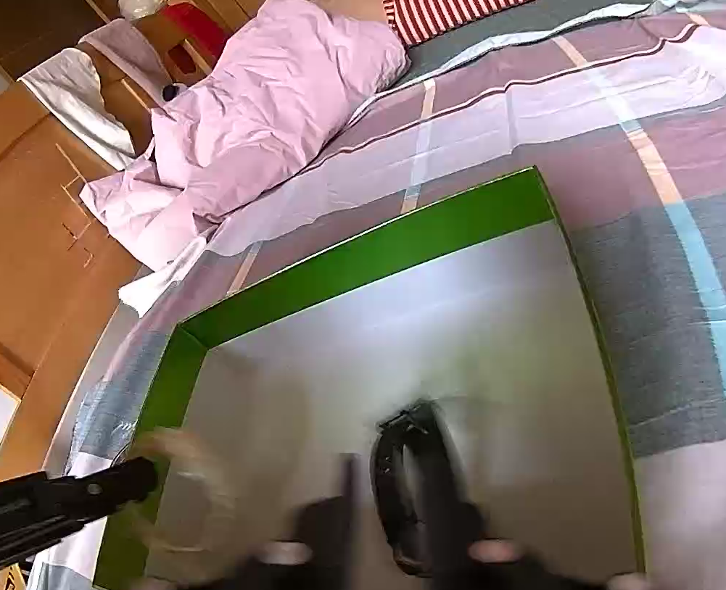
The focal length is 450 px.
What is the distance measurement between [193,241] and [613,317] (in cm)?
51.4

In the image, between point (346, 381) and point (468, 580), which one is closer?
point (468, 580)

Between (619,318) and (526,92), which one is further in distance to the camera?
(526,92)

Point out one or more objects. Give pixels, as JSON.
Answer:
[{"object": "black bracelet", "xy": [398, 513]}]

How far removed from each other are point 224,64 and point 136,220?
315mm

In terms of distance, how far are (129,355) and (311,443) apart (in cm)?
33.2

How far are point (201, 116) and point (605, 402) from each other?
26.70 inches

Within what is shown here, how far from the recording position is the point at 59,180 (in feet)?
2.022

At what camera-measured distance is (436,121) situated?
1.639ft

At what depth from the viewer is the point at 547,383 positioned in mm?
207

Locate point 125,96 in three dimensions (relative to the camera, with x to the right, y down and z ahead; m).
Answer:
(-0.492, -0.427, 0.768)

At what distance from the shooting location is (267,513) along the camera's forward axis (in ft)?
0.818

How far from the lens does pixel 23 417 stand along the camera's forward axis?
477mm

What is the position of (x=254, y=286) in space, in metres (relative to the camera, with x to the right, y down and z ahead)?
(-0.072, -0.006, 0.291)

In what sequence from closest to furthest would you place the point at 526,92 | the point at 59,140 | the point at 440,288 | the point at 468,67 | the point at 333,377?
the point at 440,288 < the point at 333,377 < the point at 526,92 < the point at 468,67 < the point at 59,140

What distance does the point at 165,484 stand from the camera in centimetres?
26.5

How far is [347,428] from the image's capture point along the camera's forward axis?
262mm

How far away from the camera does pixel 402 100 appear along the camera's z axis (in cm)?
61.6
